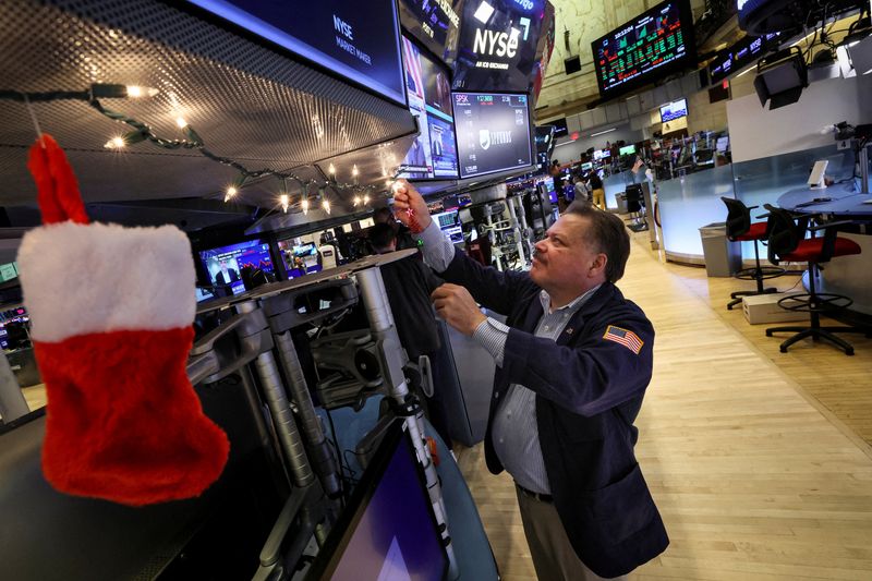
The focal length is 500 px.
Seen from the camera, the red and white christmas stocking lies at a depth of 49 cm.
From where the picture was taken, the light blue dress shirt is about 139 cm away.
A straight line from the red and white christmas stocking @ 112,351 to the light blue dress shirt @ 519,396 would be 107 cm long.
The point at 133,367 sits 50 cm from the camera.
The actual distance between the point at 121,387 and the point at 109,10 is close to 41 cm.
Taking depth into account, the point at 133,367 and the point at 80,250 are 12 cm apart.
